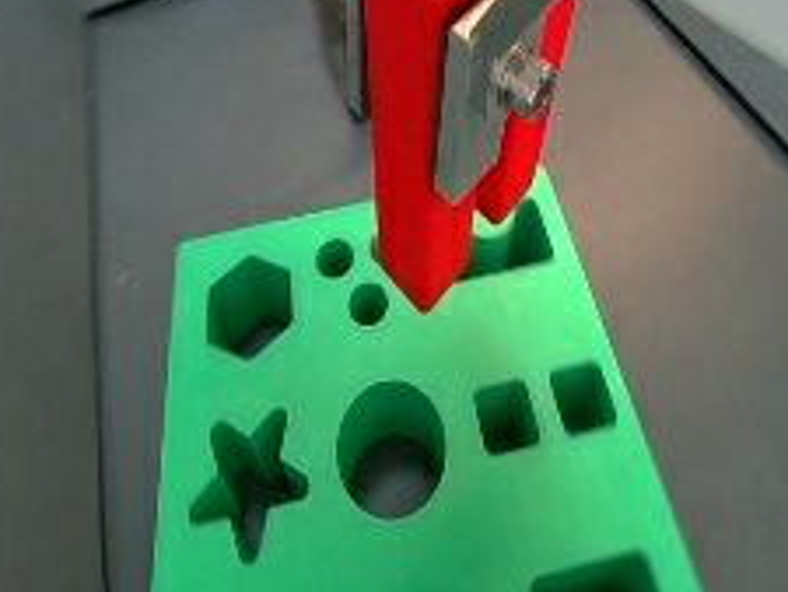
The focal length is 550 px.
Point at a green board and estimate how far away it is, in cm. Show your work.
Location: (295, 355)
Edge pixels: (166, 427), (639, 427)
Size in the image = 639 - 166 = 473 px
Real size ≈ 23.1 cm
Distance = focal length * real size / size in the image = 550 * 23.1 / 473 = 26.9 cm
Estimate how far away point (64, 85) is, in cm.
45.7
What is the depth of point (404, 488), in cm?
30.1
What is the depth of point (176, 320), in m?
0.304
